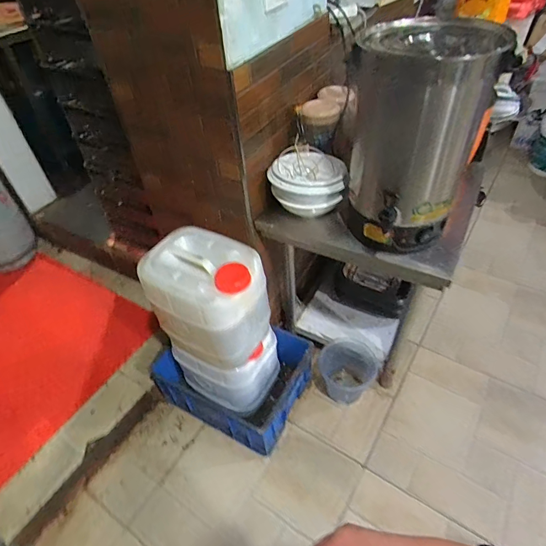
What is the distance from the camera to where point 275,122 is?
1.127 metres

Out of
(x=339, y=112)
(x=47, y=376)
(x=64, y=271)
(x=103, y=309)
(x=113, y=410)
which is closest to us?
(x=339, y=112)

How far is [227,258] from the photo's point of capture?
3.818ft

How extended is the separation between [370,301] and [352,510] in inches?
29.87

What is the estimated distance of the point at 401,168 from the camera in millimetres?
949

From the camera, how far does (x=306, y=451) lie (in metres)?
1.372

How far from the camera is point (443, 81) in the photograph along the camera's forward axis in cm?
78.9

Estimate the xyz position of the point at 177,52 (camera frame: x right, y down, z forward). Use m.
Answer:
(-0.244, -0.561, 0.963)

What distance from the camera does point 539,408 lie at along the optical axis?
1443mm

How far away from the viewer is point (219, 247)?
3.857 feet

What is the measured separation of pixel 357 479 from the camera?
51.41 inches

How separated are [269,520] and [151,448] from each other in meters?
0.519

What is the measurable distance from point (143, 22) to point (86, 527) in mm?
1563

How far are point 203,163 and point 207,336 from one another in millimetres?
531

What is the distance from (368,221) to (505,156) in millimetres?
1749

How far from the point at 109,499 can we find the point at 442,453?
1204 mm

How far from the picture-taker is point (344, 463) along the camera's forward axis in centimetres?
133.9

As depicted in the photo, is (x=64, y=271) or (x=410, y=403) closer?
(x=410, y=403)

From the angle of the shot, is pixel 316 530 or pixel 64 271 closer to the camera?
pixel 316 530

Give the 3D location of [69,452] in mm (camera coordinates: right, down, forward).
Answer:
(-731, 644, 1355)

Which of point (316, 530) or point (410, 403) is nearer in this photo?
point (316, 530)

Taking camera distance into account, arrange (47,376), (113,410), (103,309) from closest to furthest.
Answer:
(113,410)
(47,376)
(103,309)

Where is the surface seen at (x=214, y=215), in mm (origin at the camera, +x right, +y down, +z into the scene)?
(-201, -197, 1290)
